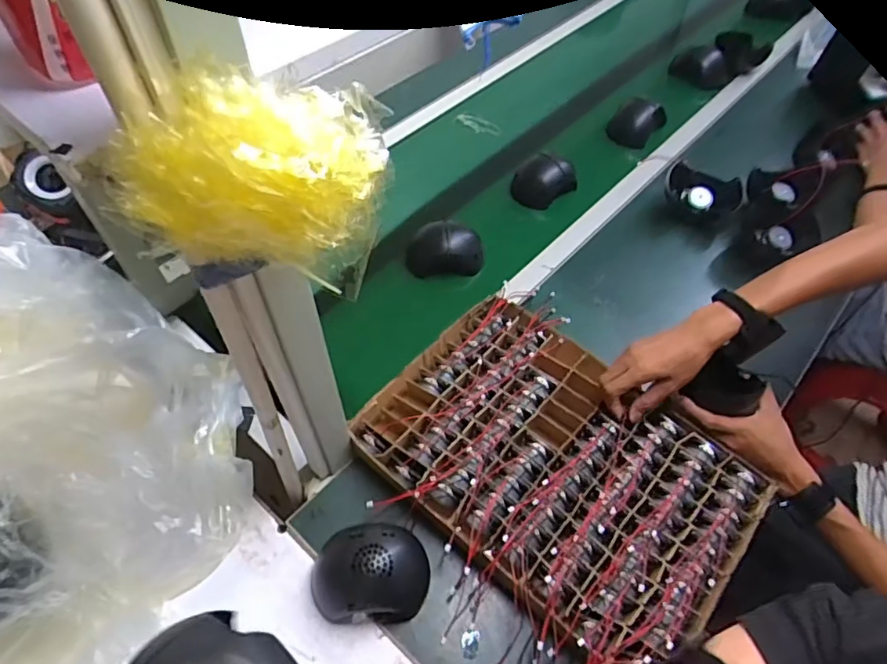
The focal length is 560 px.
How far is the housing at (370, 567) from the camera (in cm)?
62.8
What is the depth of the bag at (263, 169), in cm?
30.8
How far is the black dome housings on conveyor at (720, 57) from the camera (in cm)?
132.5
